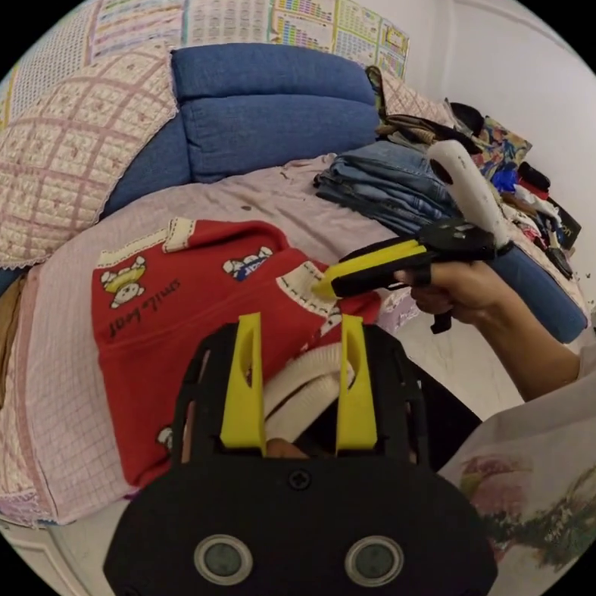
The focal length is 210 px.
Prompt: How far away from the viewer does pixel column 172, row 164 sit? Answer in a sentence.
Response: The estimated depth of pixel column 172, row 164 from the camera is 0.689 meters.

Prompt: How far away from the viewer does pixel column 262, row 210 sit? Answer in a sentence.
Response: The estimated depth of pixel column 262, row 210 from the camera is 0.590 meters.

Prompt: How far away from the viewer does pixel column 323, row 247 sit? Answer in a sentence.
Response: The estimated depth of pixel column 323, row 247 from the camera is 0.471 meters.

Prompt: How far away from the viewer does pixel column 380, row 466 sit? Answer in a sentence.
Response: The estimated depth of pixel column 380, row 466 from the camera is 0.045 meters.

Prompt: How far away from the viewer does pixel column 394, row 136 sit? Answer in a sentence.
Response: The estimated depth of pixel column 394, row 136 from the camera is 0.729 meters.

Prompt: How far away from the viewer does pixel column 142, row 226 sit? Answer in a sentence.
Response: The estimated depth of pixel column 142, row 226 from the camera is 0.546 meters.

